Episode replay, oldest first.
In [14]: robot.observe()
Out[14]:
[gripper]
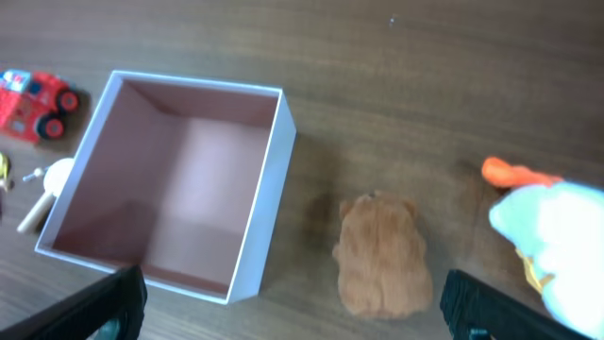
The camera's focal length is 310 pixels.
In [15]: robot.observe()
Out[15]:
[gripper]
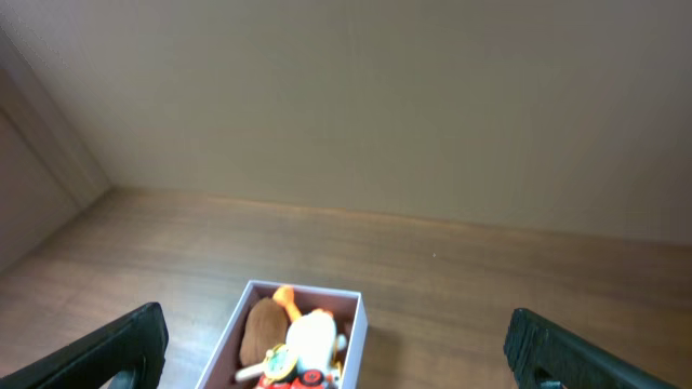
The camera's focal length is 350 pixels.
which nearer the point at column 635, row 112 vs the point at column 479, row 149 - The point at column 635, row 112.
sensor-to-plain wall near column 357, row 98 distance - 613 mm.
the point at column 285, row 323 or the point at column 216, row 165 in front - The point at column 285, row 323.
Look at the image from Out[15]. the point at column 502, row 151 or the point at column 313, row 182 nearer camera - The point at column 502, row 151.
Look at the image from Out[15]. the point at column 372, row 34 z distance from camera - 530 mm.
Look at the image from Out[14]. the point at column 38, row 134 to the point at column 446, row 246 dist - 509 mm.
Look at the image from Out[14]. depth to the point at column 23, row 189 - 400 mm.
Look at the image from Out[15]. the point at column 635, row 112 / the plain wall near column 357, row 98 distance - 409 mm.
